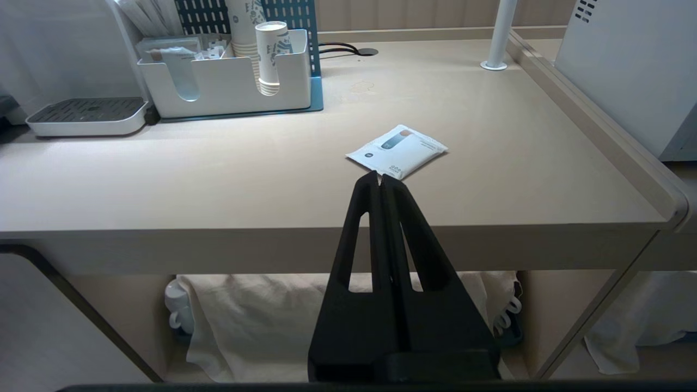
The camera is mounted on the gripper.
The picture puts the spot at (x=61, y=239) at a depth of 47.4 centimetres.
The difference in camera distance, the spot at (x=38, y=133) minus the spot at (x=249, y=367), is -18.2 centimetres.
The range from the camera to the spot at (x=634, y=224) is 43.1 centimetres.
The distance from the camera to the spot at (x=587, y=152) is 54.2 centimetres.
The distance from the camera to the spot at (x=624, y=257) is 48.6 centimetres.
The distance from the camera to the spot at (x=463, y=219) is 44.2 centimetres.
